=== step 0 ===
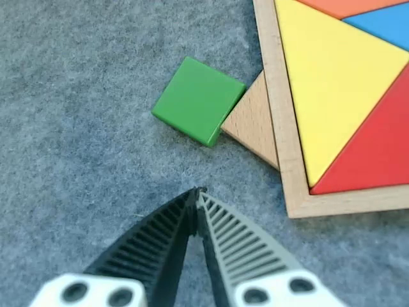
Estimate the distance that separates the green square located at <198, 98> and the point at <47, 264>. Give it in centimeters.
12.6
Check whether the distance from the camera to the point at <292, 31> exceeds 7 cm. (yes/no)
Yes
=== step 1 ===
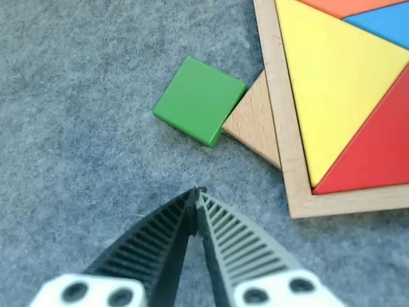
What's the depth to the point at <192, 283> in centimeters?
14.1
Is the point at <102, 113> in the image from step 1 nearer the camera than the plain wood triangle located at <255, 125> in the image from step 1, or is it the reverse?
plain wood triangle located at <255, 125> in the image from step 1
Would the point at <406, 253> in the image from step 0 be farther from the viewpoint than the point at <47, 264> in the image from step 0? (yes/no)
No
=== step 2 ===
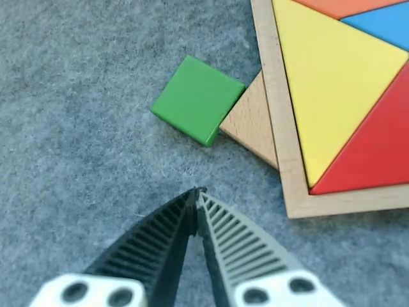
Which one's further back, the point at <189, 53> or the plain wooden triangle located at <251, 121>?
point at <189, 53>
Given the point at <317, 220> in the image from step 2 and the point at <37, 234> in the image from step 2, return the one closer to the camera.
point at <317, 220> in the image from step 2
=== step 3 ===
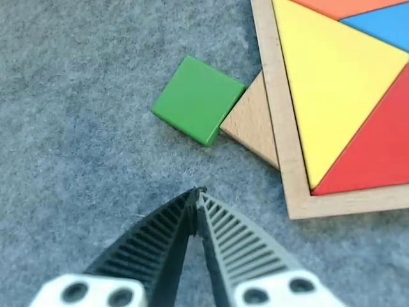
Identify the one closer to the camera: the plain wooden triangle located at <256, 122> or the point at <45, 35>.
plain wooden triangle located at <256, 122>
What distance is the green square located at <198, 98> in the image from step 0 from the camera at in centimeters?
14.5
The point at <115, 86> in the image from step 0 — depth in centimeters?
17.3
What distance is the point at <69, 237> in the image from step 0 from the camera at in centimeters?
16.2
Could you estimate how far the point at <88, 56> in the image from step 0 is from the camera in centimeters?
18.2
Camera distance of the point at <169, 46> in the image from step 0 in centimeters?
16.8
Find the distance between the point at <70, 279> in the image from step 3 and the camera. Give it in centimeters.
7.5
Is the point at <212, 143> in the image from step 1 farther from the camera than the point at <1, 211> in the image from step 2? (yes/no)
No
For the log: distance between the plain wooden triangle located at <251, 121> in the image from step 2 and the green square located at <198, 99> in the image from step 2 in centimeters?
2.8
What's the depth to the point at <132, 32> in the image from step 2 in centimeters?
17.2
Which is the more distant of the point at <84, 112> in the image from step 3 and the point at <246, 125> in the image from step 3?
point at <84, 112> in the image from step 3
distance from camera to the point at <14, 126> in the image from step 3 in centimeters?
18.4
